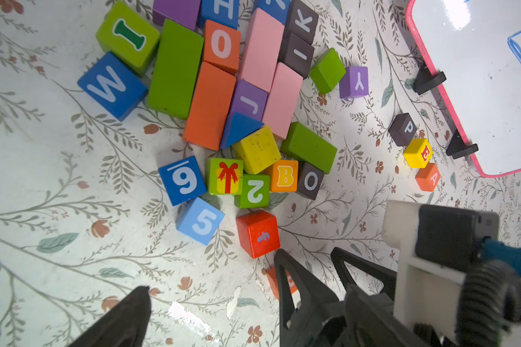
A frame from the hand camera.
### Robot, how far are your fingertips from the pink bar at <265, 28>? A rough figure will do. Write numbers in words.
Eight inches

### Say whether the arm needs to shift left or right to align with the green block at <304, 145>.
Right

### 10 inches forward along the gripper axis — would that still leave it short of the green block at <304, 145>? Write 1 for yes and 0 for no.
0

